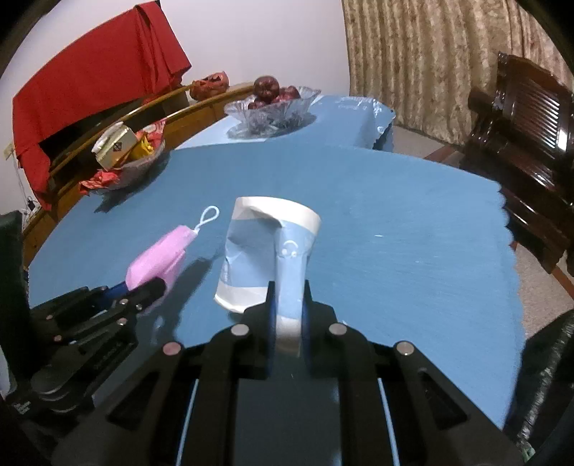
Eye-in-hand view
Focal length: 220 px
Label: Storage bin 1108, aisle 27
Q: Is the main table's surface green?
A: No, it's blue.
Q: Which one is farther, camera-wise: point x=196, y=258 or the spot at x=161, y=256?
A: point x=196, y=258
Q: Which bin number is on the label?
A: The label says bin 1108.
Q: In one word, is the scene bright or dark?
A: Bright
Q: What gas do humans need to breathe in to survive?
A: Humans need to breathe in oxygen.
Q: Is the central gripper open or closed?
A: The central gripper is closed on a white object.
